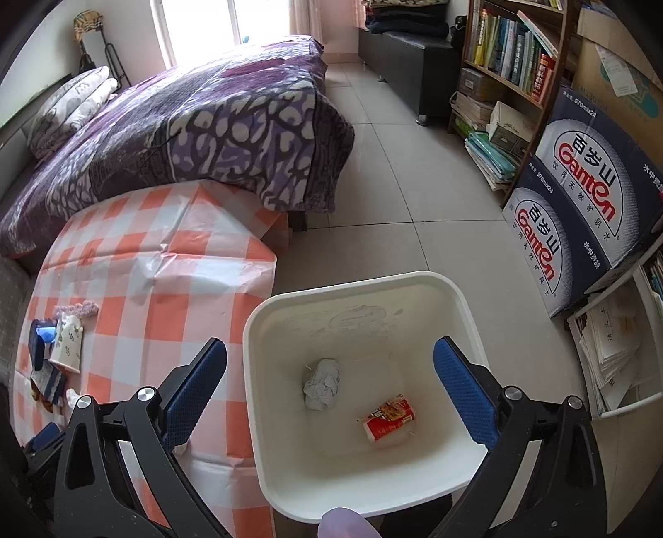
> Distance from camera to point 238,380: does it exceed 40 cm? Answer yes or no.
No
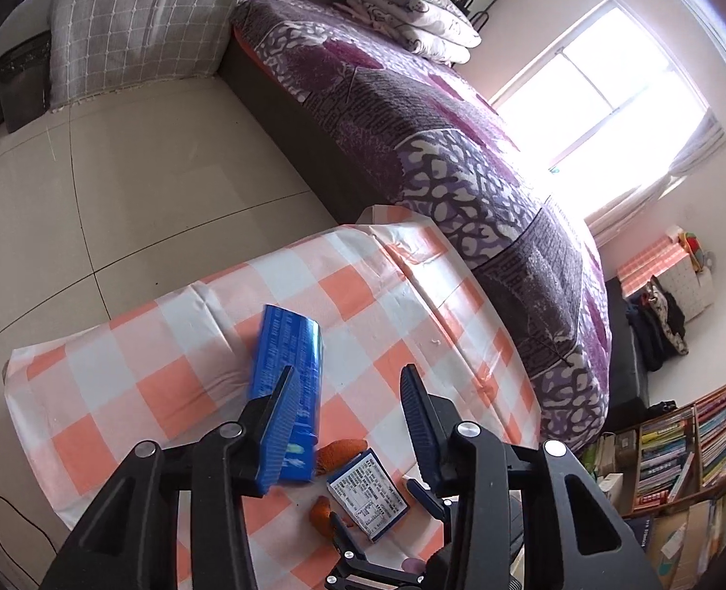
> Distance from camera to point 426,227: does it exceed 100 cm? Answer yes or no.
No
